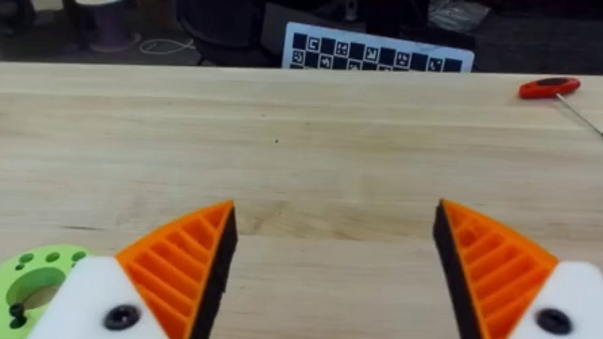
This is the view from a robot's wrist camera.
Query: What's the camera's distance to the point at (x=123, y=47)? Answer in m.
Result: 2.85 m
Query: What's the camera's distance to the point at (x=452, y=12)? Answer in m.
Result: 2.51 m
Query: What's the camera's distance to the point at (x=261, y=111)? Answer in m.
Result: 0.57 m
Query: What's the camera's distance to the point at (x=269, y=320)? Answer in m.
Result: 0.34 m
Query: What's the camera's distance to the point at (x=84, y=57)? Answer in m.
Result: 2.78 m
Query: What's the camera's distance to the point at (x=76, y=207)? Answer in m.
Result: 0.45 m
